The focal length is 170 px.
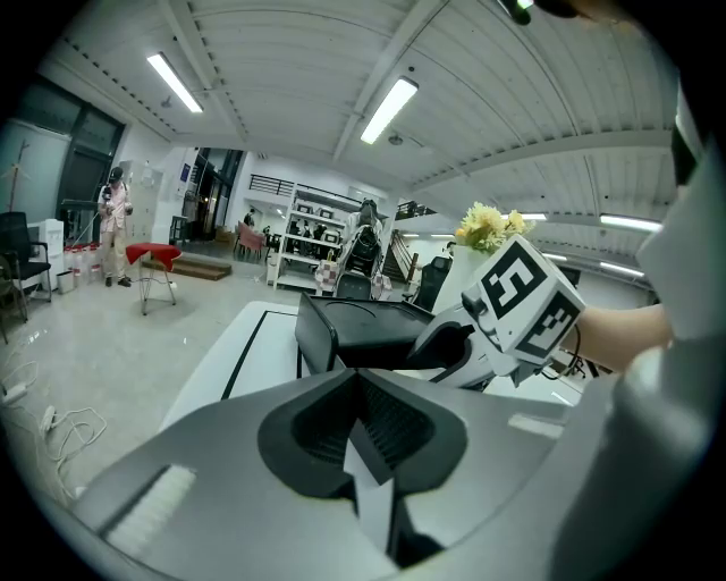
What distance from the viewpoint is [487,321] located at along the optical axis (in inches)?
5.41

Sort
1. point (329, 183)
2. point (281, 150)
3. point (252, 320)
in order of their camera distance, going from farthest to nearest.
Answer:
1. point (329, 183)
2. point (281, 150)
3. point (252, 320)

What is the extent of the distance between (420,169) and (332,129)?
180.7 centimetres

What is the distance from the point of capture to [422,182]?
3293 millimetres

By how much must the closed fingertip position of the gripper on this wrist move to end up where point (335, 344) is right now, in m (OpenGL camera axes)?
(-0.032, -0.004, -0.055)

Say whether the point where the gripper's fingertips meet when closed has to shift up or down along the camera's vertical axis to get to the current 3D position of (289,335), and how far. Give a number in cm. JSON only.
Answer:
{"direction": "down", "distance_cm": 3.3}

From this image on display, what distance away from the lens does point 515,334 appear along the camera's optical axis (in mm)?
95

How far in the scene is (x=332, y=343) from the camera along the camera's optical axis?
0.541 ft

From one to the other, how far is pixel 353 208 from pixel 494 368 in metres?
3.573

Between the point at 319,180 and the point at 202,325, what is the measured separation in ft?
15.403

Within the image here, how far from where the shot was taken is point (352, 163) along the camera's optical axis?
3279 mm

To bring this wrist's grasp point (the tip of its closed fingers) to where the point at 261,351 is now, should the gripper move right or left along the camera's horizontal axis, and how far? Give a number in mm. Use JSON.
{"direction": "left", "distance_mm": 151}

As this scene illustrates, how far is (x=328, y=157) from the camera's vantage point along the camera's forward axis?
10.174 ft

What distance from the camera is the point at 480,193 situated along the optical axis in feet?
9.496

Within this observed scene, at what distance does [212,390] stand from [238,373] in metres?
0.039

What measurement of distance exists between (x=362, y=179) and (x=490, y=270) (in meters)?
4.067

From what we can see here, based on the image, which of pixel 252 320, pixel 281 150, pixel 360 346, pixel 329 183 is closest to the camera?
pixel 360 346

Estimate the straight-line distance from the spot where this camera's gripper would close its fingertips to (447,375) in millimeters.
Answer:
105

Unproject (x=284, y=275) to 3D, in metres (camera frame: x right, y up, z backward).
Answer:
(-1.554, 0.248, -3.389)

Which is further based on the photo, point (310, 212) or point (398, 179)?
point (398, 179)

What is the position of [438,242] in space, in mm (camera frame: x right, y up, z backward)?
(2222, 1253, -4439)

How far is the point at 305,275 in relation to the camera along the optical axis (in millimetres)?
3790

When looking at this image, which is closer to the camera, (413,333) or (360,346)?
(360,346)

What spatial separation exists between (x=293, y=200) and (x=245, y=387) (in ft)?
10.710

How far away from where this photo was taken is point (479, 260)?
1.025 ft

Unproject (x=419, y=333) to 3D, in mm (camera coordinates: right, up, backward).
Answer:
(93, -71, -251)

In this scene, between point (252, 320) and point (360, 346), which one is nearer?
point (360, 346)
